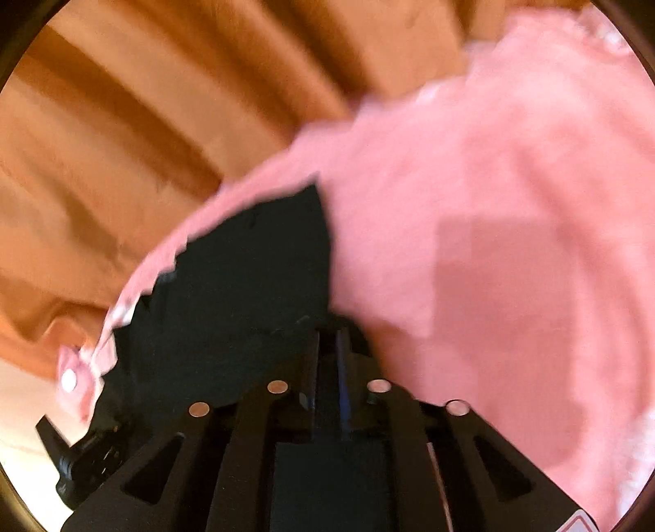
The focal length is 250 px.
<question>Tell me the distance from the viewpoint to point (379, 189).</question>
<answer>That's 17 centimetres.</answer>
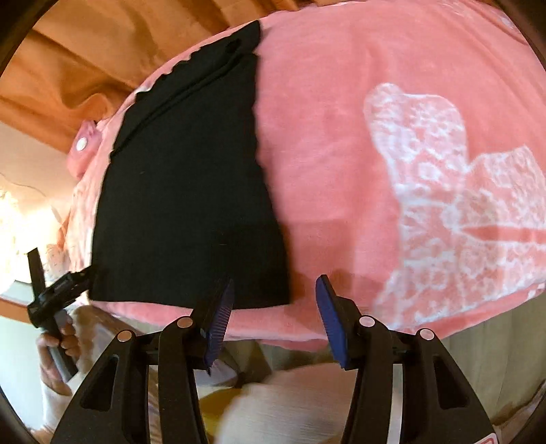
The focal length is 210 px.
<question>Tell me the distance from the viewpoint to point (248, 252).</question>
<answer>That's 17 centimetres.</answer>
